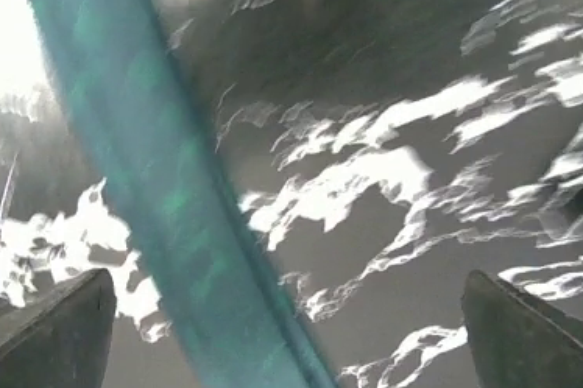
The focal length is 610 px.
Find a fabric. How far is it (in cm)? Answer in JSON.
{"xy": [141, 128], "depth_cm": 23.8}
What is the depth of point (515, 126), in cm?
25.0
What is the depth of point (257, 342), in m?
0.281
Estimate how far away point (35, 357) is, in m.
0.105
